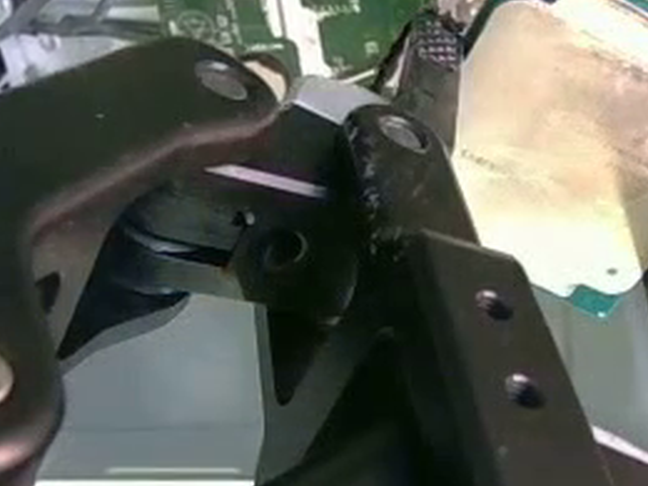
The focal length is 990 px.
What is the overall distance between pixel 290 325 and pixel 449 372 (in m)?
0.037

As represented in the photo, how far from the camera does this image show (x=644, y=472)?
0.084 metres

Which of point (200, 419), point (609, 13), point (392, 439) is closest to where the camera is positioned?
point (392, 439)

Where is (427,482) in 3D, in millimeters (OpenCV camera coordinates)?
(8, 18, 74)

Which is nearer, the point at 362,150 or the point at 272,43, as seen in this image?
the point at 362,150

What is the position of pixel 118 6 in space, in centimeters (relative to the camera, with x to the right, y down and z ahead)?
(-7.1, -8.4, 36.4)

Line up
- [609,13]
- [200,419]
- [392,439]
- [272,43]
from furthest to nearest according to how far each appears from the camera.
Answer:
[272,43] → [200,419] → [609,13] → [392,439]

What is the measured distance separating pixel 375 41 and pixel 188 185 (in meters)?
0.244

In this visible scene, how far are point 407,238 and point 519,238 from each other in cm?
6.2

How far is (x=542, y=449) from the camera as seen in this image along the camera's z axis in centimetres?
7.1

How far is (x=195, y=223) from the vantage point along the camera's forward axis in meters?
0.106

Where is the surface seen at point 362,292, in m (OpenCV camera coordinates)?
(0.004, 0.005, 0.095)

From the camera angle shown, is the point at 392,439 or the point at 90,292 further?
the point at 90,292

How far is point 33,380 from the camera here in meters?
0.067

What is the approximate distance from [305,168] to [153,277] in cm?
2.0

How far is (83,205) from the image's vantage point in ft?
0.278

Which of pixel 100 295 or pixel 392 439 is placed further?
pixel 100 295

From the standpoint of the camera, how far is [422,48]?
0.444 ft

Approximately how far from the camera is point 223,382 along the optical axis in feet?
0.950

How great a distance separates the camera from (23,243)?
7.7 centimetres

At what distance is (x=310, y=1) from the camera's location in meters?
0.333

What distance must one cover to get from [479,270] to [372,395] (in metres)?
0.015
